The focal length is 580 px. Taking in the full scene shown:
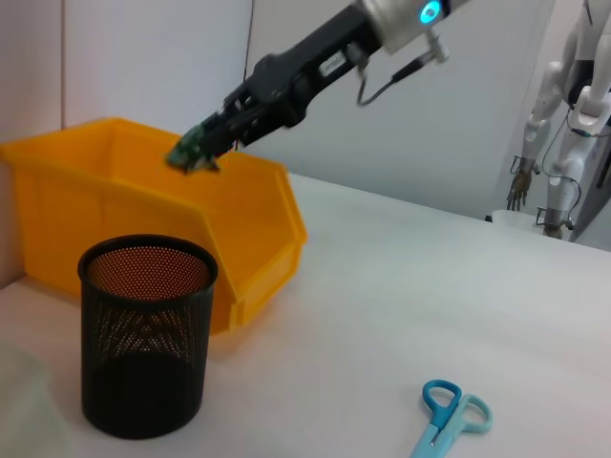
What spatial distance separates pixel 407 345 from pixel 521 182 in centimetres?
194.6

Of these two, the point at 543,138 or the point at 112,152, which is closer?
the point at 112,152

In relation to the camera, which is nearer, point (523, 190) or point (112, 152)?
point (112, 152)

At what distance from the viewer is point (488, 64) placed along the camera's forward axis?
2.548ft

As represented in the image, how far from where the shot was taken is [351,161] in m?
0.879

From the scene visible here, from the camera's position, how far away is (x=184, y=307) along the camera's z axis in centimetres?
33.3

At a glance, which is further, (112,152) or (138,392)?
(112,152)

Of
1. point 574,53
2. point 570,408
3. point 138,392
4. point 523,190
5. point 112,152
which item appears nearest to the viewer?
point 138,392

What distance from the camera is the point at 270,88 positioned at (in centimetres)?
41.4

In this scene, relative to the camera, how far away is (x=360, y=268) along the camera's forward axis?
2.034ft

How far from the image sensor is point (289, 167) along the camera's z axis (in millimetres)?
910

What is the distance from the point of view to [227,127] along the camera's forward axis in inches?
16.87

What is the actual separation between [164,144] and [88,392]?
0.257 metres

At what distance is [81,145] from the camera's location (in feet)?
1.727

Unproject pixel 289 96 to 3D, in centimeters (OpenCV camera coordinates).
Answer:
(-0.6, -9.6, 41.7)

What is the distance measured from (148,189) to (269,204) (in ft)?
0.419

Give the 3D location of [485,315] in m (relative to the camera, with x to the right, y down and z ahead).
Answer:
(0.182, 0.082, 0.571)

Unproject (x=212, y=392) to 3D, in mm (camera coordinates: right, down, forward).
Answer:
(-61, 114, 412)

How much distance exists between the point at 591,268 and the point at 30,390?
2.100ft

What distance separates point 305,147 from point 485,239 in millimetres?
304

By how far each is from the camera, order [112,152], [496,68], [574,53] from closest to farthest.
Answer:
[112,152] → [496,68] → [574,53]

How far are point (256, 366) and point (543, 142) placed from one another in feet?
6.611

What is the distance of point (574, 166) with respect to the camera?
1.720m
